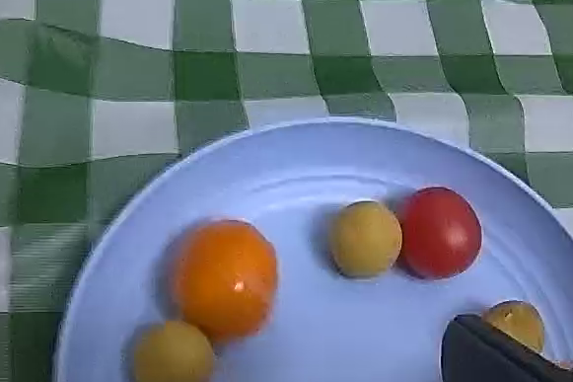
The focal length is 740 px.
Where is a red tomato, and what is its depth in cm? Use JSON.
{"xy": [442, 232], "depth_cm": 24.6}
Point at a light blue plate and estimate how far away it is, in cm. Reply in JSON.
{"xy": [565, 265], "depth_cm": 24.4}
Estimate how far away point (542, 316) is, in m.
0.24
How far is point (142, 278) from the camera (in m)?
0.24
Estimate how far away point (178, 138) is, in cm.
28.3
